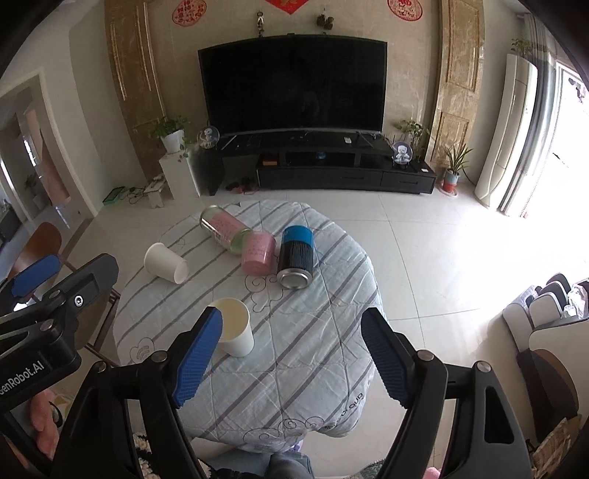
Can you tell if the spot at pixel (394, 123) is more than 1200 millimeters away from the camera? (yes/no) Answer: yes
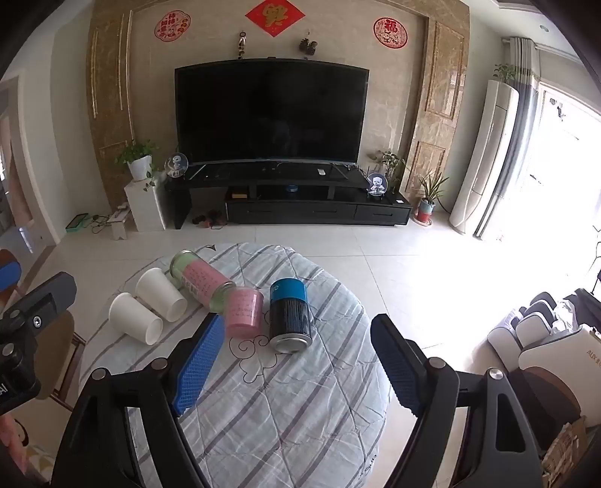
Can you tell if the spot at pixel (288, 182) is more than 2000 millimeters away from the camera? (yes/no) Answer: no
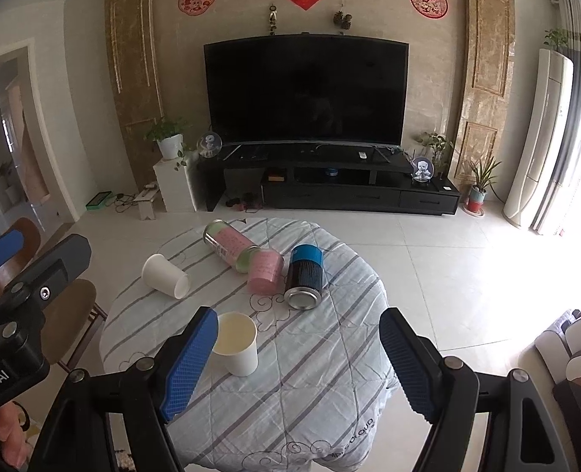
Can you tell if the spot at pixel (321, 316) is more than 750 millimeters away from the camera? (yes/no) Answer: no
